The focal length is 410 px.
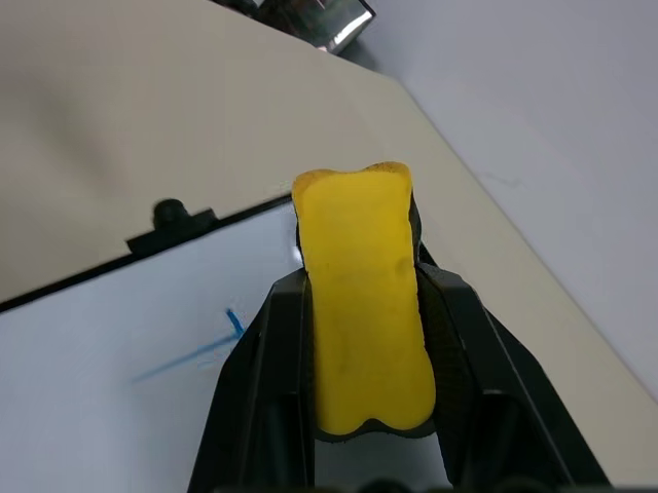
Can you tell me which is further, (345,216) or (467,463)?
(345,216)

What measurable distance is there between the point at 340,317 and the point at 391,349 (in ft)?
0.039

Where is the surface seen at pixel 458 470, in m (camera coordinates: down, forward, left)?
(0.038, 0.068, -0.023)

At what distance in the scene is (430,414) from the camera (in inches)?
3.02

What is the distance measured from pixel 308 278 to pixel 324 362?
18 millimetres

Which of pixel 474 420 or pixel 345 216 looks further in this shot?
pixel 345 216

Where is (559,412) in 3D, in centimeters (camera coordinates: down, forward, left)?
(2.5, 6.0, -3.6)

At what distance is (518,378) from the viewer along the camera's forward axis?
2.50 inches

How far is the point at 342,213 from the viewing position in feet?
0.303

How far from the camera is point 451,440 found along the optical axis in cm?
6.8

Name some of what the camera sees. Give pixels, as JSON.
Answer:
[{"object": "black knob", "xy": [170, 215]}]

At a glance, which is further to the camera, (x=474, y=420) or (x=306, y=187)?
(x=306, y=187)

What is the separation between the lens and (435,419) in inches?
3.03

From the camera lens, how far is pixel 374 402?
3.08 inches

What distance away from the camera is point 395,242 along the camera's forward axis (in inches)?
3.50

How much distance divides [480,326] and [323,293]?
3.2 cm

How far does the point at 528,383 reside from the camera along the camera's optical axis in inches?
2.49

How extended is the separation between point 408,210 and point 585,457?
5.7 cm
